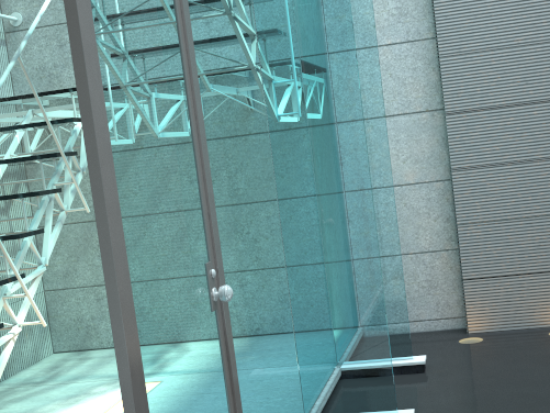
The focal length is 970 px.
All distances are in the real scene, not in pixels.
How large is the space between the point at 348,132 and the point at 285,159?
0.27m

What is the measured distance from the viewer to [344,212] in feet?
12.5

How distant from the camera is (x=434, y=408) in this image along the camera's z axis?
4.08 metres

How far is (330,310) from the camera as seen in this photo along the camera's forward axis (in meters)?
3.86

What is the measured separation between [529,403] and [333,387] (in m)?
0.83

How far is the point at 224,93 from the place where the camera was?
3243 mm

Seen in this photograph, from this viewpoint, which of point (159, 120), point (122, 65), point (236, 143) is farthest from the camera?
point (236, 143)

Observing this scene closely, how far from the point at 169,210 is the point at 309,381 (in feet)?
5.18

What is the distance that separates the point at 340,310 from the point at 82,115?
198 centimetres

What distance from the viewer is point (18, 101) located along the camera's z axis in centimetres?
500

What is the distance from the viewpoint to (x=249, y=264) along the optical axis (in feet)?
10.9

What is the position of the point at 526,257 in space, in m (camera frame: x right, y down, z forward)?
(1.39, 0.28, 5.37)

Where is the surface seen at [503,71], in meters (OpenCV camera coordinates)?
(1.24, -0.73, 5.31)

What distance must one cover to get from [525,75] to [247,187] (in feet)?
8.06

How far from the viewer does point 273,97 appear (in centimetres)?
384

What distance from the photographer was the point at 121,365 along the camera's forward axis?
2125mm

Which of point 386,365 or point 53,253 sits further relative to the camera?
point 53,253

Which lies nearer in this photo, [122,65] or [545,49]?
[122,65]

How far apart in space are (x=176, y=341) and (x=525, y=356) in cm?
277

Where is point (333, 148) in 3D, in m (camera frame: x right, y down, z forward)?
(0.23, -0.22, 3.81)

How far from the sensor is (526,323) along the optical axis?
5395mm

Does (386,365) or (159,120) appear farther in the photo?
(386,365)

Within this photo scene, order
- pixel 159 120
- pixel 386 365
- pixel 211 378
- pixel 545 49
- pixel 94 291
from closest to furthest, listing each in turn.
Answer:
pixel 159 120
pixel 211 378
pixel 386 365
pixel 545 49
pixel 94 291
